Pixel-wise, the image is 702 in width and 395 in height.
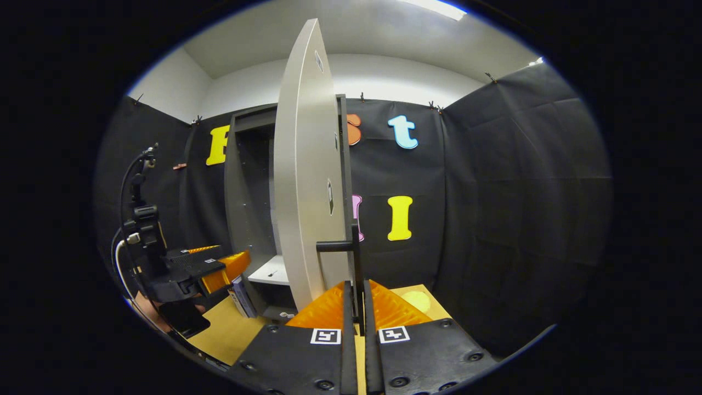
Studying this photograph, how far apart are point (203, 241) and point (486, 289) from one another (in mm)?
1546

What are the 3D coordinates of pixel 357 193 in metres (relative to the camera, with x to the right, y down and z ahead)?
(0.029, -0.042, 0.867)

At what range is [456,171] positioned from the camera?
805mm

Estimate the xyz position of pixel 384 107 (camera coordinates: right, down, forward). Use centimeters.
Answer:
(19.2, -61.5, 86.8)

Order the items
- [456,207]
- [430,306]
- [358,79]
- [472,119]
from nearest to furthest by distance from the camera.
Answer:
[430,306] < [472,119] < [456,207] < [358,79]

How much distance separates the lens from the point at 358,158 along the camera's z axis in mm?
859

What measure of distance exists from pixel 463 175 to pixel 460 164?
69 mm

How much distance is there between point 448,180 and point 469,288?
0.686 meters

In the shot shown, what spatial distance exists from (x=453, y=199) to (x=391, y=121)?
1.962 ft

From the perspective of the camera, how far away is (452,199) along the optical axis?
0.844 meters

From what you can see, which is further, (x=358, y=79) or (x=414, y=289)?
(x=358, y=79)

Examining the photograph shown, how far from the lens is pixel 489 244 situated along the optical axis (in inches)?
22.64

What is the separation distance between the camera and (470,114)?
2.018 feet

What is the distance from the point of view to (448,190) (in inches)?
34.17

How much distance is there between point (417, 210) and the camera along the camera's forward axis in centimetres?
89.0

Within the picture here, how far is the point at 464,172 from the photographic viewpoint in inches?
29.36

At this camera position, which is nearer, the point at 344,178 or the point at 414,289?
the point at 344,178

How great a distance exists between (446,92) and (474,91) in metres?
0.629

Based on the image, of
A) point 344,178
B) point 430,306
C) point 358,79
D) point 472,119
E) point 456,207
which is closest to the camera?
point 344,178

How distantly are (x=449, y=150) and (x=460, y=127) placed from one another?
0.170 meters

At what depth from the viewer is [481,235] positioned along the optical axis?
63.5 centimetres

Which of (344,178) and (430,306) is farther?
(430,306)

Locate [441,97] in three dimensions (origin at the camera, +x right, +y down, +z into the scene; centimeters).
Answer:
(68.0, -89.5, 97.6)
